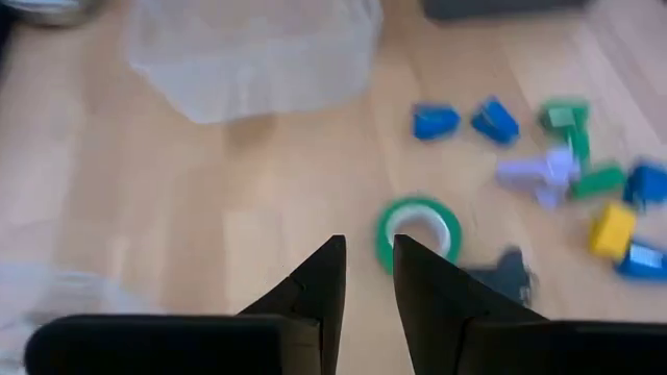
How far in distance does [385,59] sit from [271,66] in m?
0.12

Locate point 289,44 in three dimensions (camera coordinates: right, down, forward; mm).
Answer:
(-40, -123, 281)

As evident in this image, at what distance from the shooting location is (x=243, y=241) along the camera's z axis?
26.7 cm

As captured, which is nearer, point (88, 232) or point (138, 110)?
point (88, 232)

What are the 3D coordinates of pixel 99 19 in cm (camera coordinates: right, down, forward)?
(-27.5, -20.0, 38.7)

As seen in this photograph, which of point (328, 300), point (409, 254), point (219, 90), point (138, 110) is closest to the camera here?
point (328, 300)

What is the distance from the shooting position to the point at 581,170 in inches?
10.45

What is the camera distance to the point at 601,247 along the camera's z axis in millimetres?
236

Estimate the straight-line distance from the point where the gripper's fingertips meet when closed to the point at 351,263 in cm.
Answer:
15.0

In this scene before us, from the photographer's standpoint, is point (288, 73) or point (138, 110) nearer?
point (288, 73)

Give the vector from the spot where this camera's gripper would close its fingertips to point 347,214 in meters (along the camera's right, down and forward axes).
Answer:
(-0.001, -0.001, 0.163)

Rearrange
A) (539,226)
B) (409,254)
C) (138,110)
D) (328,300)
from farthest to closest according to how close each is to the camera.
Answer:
(138,110)
(539,226)
(409,254)
(328,300)

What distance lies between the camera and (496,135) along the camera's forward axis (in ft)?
0.94

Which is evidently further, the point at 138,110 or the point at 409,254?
the point at 138,110

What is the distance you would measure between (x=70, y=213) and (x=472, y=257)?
33.3cm

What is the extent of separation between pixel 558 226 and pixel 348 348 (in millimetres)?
184

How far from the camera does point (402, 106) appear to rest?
0.31 m

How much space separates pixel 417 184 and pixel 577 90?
18.5 cm

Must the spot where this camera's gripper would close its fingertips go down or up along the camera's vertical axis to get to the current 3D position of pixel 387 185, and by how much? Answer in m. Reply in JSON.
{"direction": "up", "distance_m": 0.023}

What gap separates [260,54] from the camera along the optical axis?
279 millimetres

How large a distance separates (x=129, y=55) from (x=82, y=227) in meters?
0.20

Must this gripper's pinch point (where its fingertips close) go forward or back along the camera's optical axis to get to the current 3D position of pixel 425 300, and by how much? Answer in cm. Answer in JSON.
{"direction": "back", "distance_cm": 3.4}

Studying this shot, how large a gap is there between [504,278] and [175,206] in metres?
0.26

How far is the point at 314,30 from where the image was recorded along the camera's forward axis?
1.187 feet

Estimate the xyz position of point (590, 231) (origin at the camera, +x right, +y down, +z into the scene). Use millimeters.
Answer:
(195, 31, 256)

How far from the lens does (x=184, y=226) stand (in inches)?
10.82

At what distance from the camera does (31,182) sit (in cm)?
29.9
